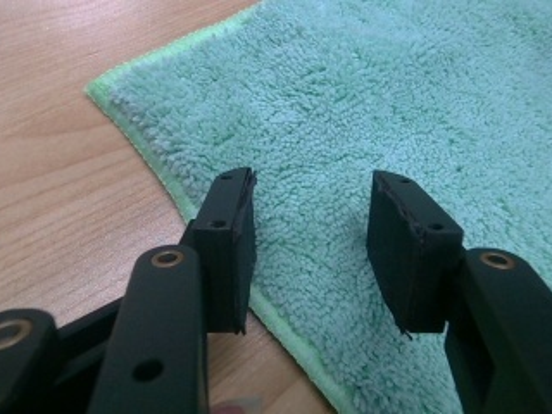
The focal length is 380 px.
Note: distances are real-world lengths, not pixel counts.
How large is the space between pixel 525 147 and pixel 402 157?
0.165 feet

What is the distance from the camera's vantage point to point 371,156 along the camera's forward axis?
0.116 meters

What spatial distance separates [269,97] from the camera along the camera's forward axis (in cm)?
12.7

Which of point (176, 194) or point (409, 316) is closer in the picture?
point (409, 316)

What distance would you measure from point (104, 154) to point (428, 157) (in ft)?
0.335

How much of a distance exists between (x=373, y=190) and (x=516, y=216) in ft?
0.174

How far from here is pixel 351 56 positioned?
13.2 cm

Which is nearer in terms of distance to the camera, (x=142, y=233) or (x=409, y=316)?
(x=409, y=316)

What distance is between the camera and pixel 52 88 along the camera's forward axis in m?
0.123

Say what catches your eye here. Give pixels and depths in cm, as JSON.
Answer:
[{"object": "green towel", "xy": [456, 104], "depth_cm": 13.4}]

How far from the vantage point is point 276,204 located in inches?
4.06

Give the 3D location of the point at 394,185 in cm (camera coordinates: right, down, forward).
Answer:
(2.9, -0.5, 9.1)

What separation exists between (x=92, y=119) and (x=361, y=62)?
0.092m

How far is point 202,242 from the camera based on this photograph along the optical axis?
7.4 centimetres

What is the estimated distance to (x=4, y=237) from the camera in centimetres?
10.3

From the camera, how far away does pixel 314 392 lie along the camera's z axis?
9.6cm

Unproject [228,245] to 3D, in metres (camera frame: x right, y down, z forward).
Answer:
(-0.009, 0.008, 0.074)

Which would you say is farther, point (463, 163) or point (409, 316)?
point (463, 163)
